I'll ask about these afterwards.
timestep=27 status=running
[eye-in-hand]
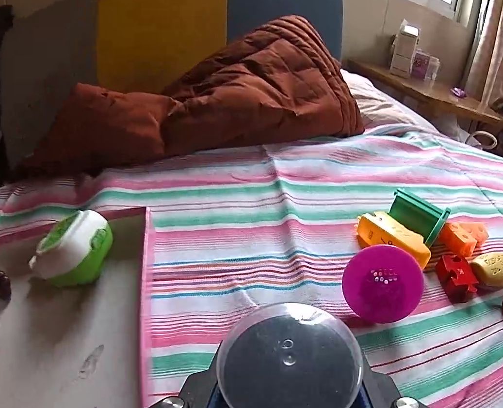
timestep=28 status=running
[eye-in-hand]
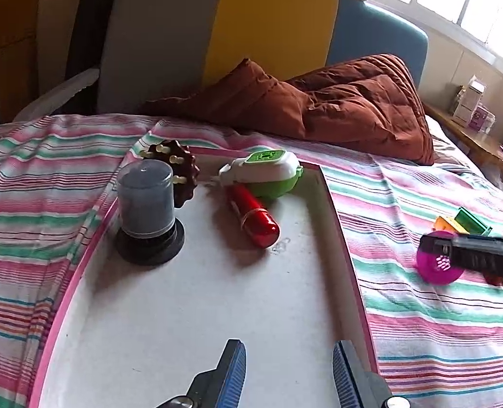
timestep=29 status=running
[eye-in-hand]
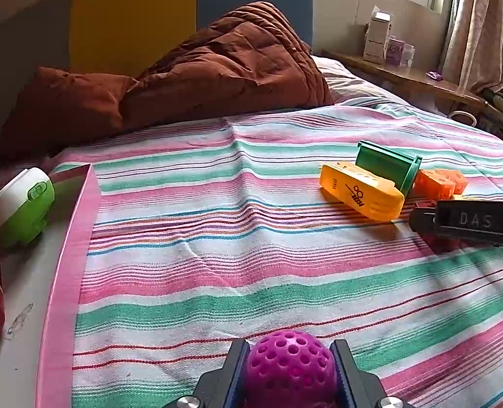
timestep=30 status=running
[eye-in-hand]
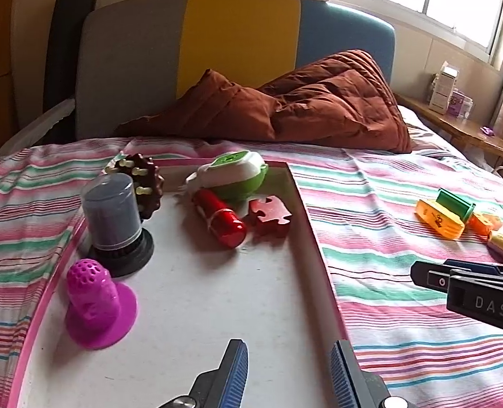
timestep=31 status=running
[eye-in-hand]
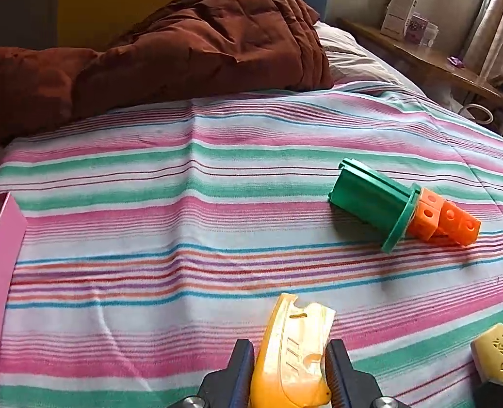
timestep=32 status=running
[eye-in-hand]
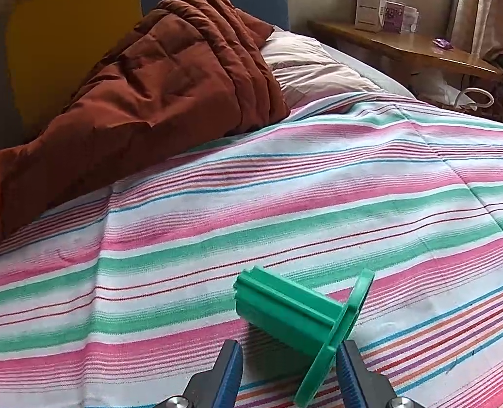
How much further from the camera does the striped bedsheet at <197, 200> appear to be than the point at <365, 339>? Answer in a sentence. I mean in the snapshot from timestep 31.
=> That's about 0.054 m.
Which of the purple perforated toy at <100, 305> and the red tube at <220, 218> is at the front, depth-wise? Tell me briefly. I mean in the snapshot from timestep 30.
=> Looks like the purple perforated toy.
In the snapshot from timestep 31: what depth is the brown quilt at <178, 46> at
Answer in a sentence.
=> It's roughly 0.275 m from the lens.
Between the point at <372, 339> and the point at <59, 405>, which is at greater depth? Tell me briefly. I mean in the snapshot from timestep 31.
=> Farther: the point at <372, 339>
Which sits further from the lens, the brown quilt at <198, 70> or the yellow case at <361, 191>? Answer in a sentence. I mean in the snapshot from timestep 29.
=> The brown quilt is further away.
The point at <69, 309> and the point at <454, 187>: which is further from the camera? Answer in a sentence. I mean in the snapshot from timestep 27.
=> The point at <454, 187>, it's more distant.
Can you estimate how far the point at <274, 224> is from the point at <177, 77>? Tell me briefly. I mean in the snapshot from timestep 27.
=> Roughly 0.713 m.
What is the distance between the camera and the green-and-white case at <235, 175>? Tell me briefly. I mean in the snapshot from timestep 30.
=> Looks like 0.276 m.
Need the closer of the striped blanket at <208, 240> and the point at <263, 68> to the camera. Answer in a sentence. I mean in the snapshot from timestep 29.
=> The striped blanket at <208, 240> is nearer the lens.
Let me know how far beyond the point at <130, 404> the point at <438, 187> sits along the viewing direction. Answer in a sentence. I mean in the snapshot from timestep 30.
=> Depth difference is 0.307 m.
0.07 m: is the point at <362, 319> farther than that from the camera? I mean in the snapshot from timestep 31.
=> Yes
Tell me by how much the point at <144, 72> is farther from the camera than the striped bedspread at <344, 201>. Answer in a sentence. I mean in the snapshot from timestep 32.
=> The point at <144, 72> is 0.079 m farther back.
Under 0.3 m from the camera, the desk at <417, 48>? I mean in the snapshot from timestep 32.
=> No
